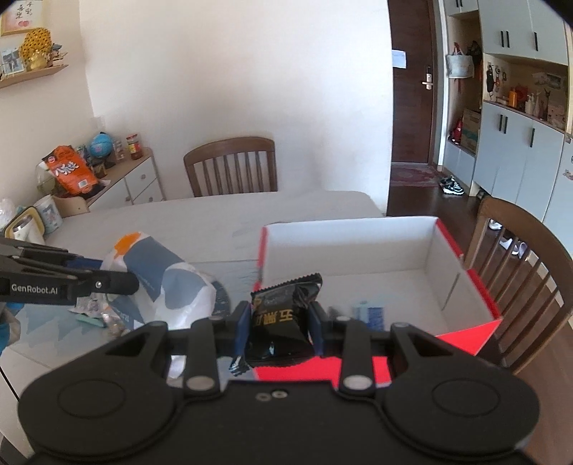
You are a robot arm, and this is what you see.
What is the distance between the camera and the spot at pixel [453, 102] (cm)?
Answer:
Around 212.6 centimeters
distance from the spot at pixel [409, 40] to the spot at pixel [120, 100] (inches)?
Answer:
Around 110.2 inches
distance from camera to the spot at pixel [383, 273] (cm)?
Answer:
Around 43.6 centimeters
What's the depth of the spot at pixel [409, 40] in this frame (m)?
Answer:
Around 1.979 meters
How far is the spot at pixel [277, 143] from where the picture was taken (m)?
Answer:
Around 1.280 meters
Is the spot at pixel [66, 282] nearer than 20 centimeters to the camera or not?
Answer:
Yep
